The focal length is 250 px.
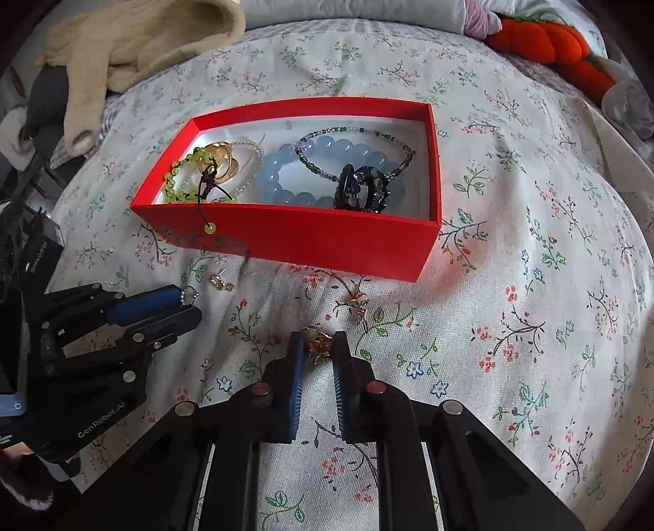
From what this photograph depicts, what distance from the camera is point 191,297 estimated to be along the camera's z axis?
6.15 inches

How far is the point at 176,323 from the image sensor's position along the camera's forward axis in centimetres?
13.5

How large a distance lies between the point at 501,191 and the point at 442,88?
213 millimetres

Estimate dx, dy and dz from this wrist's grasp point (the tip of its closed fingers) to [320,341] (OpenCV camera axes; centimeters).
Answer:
(-0.1, -0.3, -0.2)

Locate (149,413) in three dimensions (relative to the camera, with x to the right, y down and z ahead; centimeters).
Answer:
(-11.4, 9.2, 12.1)

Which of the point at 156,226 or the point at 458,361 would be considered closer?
the point at 458,361

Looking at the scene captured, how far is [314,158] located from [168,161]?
0.369ft

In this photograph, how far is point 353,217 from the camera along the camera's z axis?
92mm

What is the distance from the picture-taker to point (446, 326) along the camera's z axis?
0.12 m

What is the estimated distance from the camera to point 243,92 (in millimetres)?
294

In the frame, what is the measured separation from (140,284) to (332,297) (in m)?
0.15

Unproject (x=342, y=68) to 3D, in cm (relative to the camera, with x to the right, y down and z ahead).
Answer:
(3.2, -29.5, 26.6)

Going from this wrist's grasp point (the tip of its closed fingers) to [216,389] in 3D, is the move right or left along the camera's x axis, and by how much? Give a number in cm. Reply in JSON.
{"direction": "left", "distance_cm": 6.3}

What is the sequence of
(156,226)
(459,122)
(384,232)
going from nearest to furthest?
(384,232) → (156,226) → (459,122)

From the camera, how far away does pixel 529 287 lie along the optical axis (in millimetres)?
122

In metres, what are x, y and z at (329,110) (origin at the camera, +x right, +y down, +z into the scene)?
(0.006, -0.107, 0.138)

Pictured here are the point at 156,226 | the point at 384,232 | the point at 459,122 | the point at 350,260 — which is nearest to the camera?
the point at 384,232

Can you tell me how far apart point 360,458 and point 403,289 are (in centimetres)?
9.2

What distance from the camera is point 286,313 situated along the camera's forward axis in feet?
0.46

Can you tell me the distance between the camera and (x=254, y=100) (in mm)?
271

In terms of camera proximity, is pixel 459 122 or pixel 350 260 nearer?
pixel 350 260

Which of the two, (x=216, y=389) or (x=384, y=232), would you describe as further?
(x=216, y=389)

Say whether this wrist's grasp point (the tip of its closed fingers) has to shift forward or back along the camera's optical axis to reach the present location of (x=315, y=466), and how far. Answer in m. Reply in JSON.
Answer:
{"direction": "back", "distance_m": 0.031}

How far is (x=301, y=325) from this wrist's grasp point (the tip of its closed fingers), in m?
0.02

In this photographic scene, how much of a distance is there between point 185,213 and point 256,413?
0.352ft

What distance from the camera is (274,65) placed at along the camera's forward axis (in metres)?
0.28

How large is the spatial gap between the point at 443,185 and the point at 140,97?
0.65 meters
